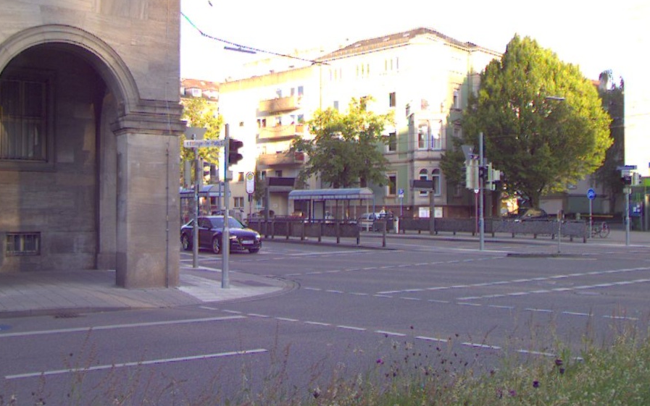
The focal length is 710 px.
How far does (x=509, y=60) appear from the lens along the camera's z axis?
59158mm

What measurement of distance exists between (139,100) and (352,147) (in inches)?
1844

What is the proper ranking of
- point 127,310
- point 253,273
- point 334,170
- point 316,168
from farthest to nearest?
1. point 316,168
2. point 334,170
3. point 253,273
4. point 127,310

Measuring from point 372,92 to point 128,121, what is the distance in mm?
54710

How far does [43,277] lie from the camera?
48.4 feet

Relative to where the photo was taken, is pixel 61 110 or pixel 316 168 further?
pixel 316 168

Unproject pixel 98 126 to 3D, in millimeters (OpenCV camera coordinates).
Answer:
(-5676, -1845, 17331)

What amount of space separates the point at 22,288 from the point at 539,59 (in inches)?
2102

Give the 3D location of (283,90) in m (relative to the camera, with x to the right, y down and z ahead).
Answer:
(-4.45, -11.39, 74.71)

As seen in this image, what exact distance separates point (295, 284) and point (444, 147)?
4509 centimetres

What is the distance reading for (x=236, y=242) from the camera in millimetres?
27920

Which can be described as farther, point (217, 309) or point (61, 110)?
point (61, 110)

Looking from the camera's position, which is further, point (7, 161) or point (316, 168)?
point (316, 168)

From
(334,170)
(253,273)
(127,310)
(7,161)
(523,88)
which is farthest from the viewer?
(334,170)

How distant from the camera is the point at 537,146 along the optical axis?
2204 inches

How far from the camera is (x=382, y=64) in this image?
2629 inches

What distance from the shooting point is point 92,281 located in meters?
14.4

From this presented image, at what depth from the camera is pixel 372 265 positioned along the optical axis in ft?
68.1

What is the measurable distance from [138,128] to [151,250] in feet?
8.08

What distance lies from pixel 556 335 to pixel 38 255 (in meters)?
12.2

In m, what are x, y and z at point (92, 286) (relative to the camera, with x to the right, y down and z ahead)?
(-4.66, 1.60, 13.86)

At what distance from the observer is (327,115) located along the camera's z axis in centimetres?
6318

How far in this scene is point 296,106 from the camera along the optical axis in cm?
7392
